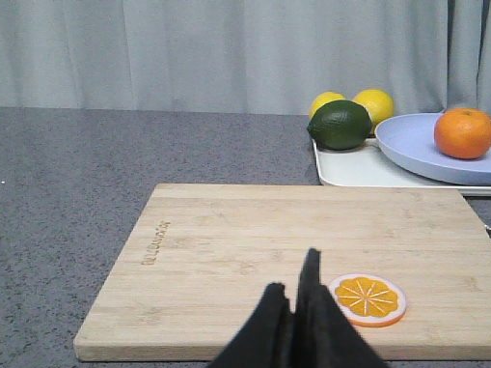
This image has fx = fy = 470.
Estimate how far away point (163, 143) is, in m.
0.67
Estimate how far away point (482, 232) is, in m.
0.45
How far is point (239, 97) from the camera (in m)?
0.80
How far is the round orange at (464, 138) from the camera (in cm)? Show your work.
True size ≈ 6.6 cm
Edge pixels: (464, 108), (464, 158)
Apparent size = 158 − 108 = 50 px
Depth = focal length × true size / apparent size = 470 × 6.6 / 50 = 62.0 cm
